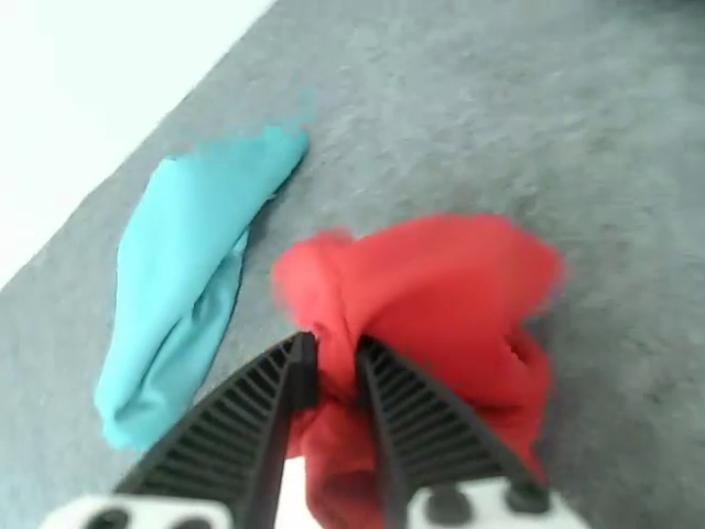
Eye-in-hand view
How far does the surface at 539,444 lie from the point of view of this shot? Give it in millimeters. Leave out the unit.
261
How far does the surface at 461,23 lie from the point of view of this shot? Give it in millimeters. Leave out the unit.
368
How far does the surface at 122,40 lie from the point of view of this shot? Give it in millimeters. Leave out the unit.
415
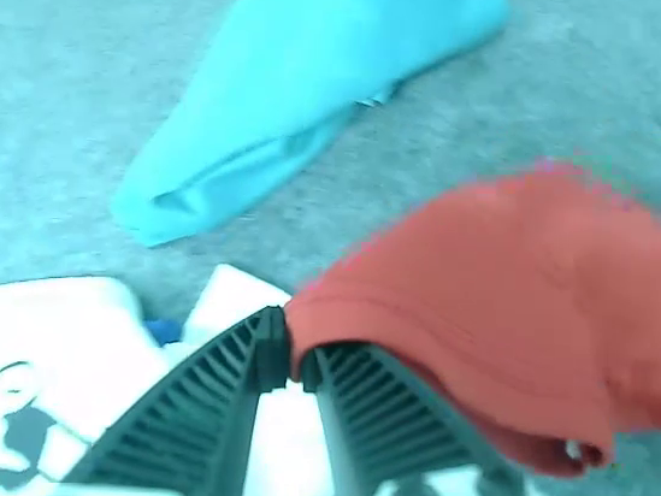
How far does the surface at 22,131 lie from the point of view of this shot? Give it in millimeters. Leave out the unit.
373
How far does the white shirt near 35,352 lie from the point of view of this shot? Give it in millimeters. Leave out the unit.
261
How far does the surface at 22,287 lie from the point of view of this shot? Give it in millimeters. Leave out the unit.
328
